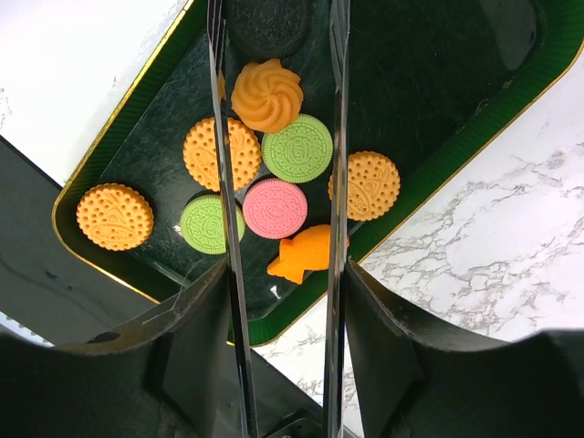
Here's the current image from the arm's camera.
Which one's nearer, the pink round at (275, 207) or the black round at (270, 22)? Going with the black round.
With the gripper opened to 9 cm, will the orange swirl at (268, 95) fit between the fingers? yes
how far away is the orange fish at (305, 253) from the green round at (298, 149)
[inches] 2.9 in or so.
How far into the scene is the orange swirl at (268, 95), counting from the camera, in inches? Somewhere near 7.9 in.
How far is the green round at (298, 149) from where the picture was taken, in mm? 225 mm or so.
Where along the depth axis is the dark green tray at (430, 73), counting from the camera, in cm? It's about 22.0 cm away.
